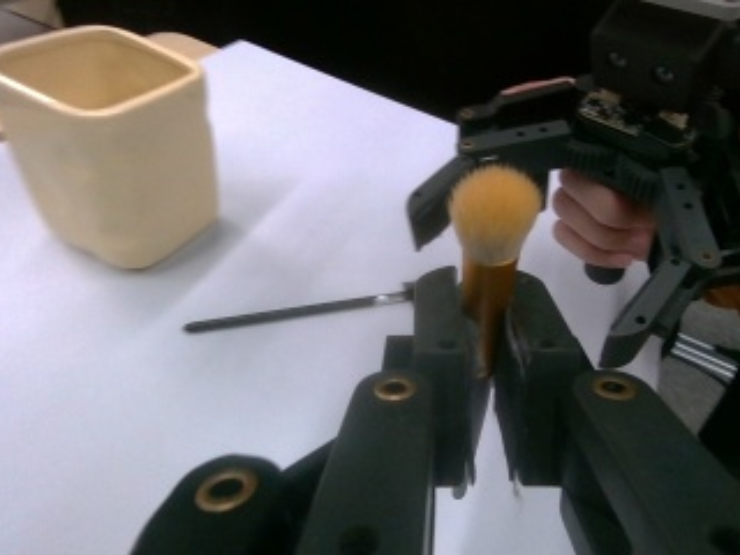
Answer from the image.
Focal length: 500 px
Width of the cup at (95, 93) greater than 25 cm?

No

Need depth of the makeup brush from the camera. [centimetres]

Approximately 7.2 cm

